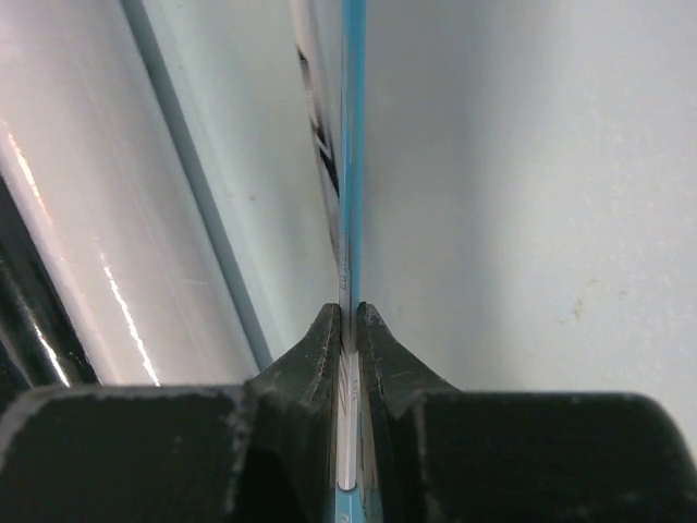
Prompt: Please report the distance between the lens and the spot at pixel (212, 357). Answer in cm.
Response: 17.8cm

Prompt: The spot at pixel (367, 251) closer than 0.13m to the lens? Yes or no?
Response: no

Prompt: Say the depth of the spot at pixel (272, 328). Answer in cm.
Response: 20.9cm

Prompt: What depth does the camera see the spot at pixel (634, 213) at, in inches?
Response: 5.2in

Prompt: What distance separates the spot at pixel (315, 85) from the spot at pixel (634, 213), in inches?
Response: 4.5in

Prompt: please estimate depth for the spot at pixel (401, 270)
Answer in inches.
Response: 6.7in

